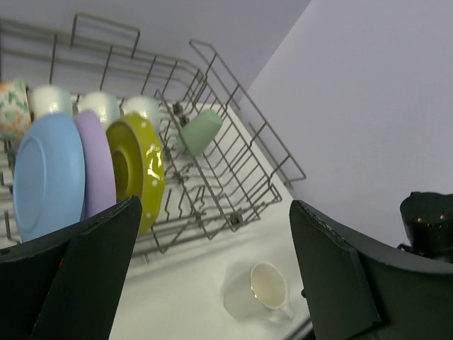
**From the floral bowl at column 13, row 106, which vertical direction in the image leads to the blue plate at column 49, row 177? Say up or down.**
down

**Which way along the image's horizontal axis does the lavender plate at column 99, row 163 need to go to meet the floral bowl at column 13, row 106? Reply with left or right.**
left

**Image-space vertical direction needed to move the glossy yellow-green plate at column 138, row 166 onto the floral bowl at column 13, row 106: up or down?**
up

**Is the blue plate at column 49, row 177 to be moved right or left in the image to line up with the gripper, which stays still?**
right

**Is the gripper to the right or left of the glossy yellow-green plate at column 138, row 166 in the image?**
right

